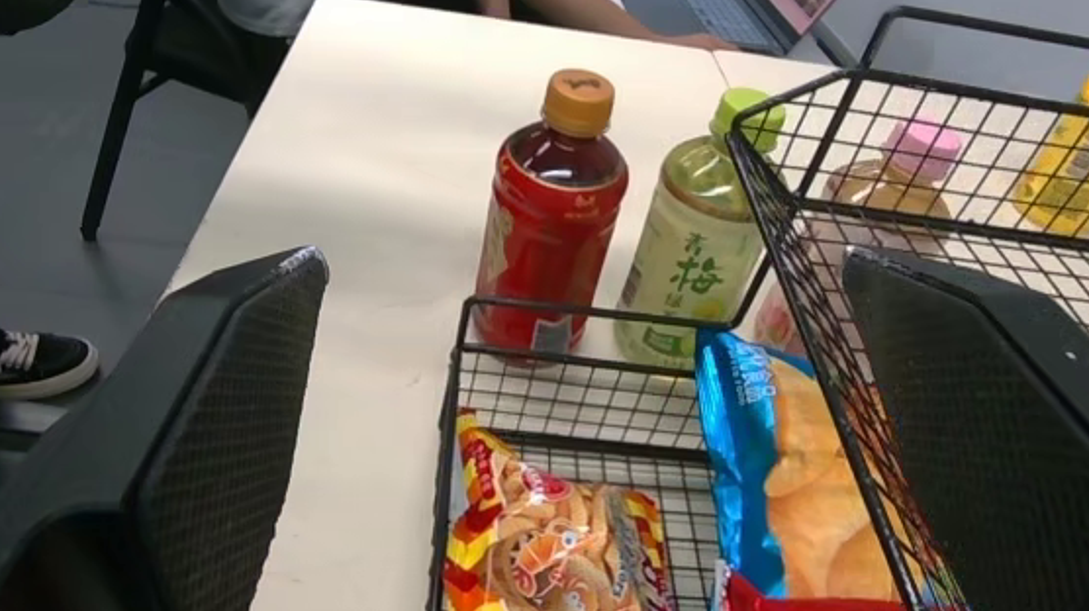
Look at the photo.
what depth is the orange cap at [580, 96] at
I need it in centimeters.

31.8

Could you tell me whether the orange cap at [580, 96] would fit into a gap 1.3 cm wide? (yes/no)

no

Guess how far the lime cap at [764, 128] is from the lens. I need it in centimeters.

26.4

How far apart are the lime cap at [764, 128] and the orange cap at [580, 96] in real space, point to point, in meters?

0.083

